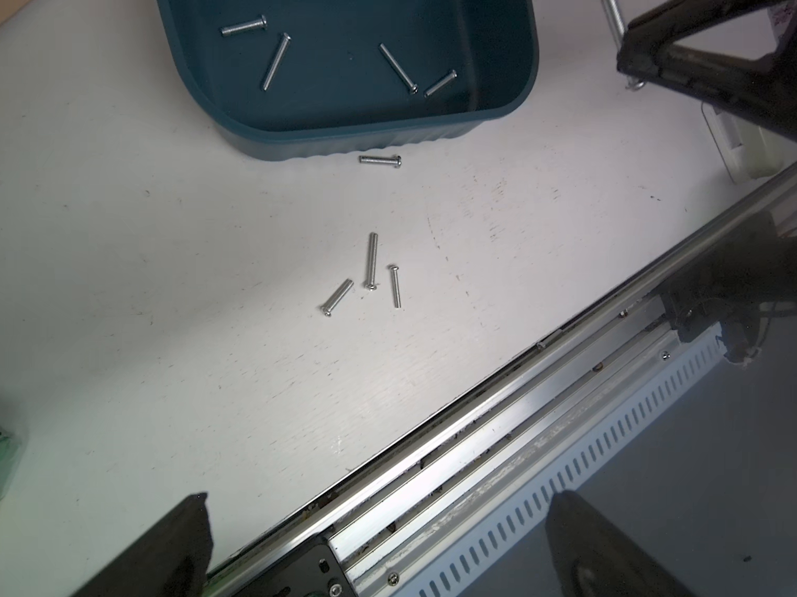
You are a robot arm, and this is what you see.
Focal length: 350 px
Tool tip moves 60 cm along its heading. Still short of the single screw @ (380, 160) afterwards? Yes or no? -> No.
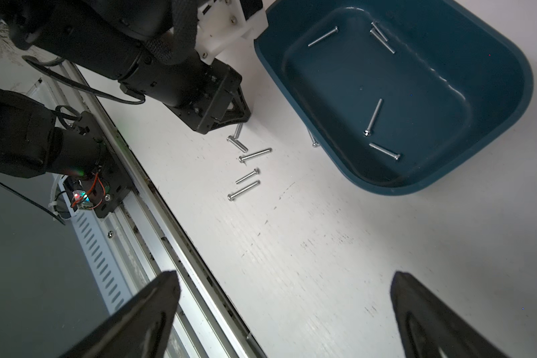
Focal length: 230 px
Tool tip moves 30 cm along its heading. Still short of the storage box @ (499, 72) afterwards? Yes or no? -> No.
